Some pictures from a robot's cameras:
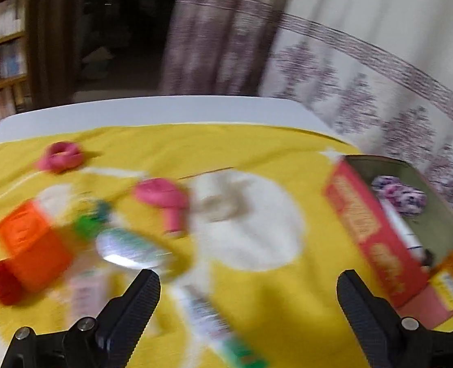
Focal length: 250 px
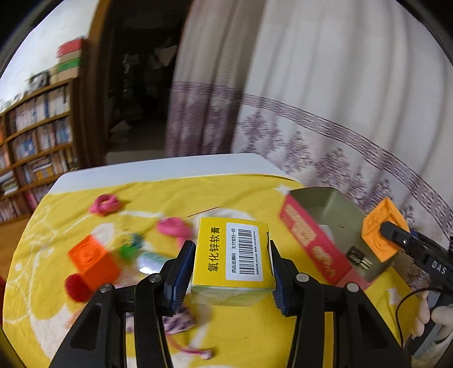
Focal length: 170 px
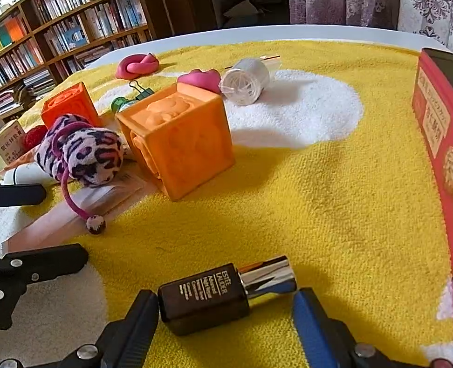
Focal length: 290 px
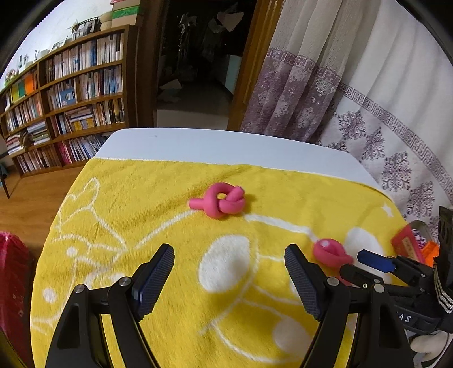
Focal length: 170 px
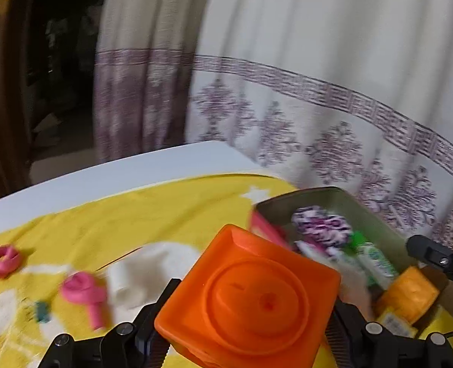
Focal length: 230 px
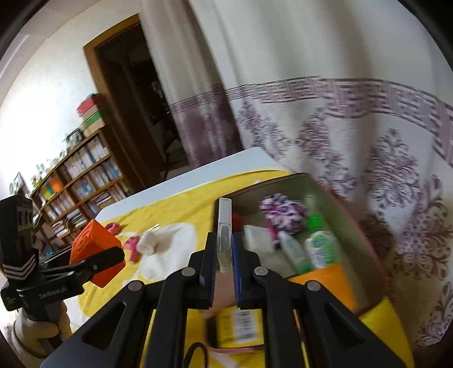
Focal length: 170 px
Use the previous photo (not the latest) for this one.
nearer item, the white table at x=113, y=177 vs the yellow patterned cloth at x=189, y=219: yellow patterned cloth
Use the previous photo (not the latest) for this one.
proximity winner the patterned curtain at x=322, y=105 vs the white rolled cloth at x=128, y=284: white rolled cloth
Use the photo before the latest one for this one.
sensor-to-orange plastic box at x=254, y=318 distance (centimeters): 6.5
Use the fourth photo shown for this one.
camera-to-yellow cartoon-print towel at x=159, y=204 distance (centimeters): 21.8
